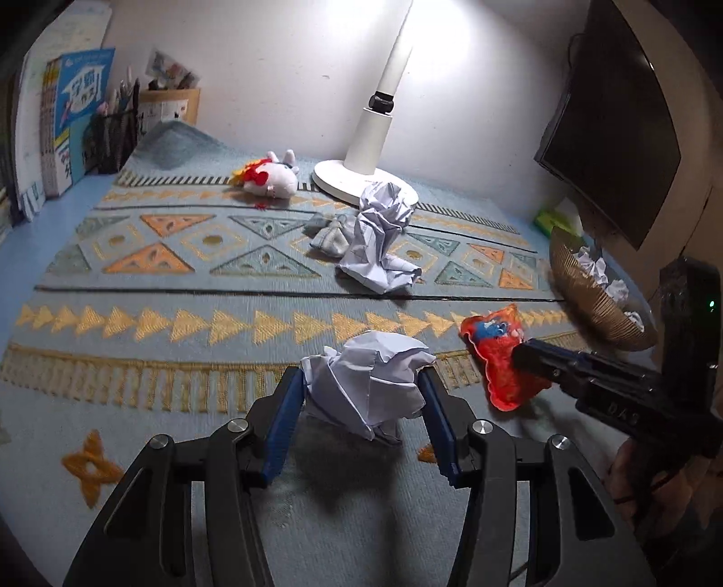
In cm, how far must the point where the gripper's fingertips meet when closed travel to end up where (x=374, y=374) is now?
2.9

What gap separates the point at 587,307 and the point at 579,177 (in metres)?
0.37

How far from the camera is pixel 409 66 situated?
0.33 m

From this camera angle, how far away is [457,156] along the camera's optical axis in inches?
18.54

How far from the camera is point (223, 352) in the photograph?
147mm

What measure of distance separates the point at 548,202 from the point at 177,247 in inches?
32.24

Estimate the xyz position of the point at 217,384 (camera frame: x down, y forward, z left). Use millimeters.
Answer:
(45, 132, 76)

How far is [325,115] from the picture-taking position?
0.37m

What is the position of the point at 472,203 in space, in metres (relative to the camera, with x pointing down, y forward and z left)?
(-0.205, 0.520, -0.238)

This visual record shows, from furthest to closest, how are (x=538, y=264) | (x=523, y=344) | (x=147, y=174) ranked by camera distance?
1. (x=538, y=264)
2. (x=147, y=174)
3. (x=523, y=344)

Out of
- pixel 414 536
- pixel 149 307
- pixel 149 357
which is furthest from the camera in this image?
pixel 149 307

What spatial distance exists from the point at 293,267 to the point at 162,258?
0.11 m

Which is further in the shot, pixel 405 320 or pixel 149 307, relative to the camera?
pixel 405 320

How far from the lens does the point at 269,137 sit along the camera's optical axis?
14.56 inches

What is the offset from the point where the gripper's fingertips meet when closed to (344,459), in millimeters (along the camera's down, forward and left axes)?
(45, -6, 7)

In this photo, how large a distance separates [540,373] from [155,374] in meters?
0.24

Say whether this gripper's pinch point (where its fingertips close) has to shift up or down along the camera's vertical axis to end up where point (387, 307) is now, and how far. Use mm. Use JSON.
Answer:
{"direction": "up", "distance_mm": 30}

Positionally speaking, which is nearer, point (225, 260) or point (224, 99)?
point (225, 260)

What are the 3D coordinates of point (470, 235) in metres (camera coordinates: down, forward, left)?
(-0.099, 0.385, -0.168)

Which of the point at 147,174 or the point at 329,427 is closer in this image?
the point at 329,427

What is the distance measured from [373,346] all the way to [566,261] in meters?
0.34

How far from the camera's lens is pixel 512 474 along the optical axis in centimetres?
5.2

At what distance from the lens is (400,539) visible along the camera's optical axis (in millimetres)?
98

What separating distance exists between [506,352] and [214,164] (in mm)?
418

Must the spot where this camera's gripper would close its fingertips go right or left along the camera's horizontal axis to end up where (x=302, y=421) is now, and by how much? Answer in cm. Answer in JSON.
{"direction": "left", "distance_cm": 2.9}

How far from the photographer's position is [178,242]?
19.8cm

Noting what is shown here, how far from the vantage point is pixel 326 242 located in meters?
0.23
